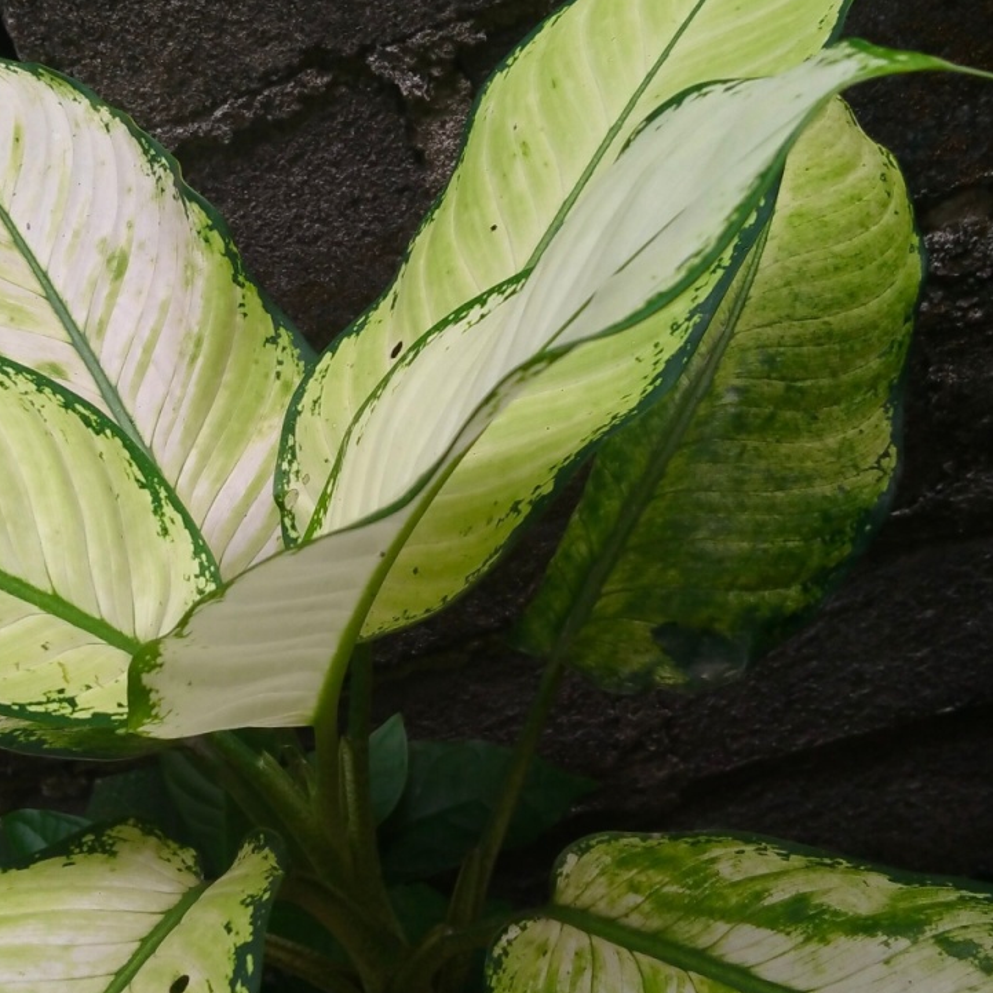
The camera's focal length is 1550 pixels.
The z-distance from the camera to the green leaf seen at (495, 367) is 14.1 inches.
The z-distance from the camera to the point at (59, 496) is 18.0 inches.
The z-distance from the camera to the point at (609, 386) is 15.9 inches.
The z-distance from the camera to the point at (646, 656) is 22.3 inches.
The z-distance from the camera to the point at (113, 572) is 18.0 inches.
